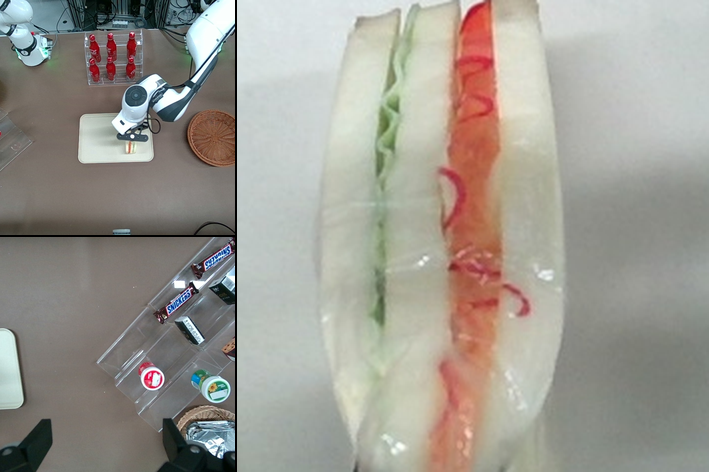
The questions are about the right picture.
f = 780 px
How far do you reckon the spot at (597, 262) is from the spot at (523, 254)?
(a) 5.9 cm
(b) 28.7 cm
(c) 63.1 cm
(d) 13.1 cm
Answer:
(d)
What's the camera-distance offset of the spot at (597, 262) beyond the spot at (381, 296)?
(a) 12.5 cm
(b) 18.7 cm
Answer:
(a)
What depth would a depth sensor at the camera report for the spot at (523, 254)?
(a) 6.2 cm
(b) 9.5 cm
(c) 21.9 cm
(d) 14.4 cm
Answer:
(d)
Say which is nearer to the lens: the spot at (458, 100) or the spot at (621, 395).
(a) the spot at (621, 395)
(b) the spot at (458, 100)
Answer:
(b)
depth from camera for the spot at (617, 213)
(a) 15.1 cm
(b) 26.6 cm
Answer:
(b)
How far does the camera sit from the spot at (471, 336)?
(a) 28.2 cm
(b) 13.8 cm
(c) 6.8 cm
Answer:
(b)
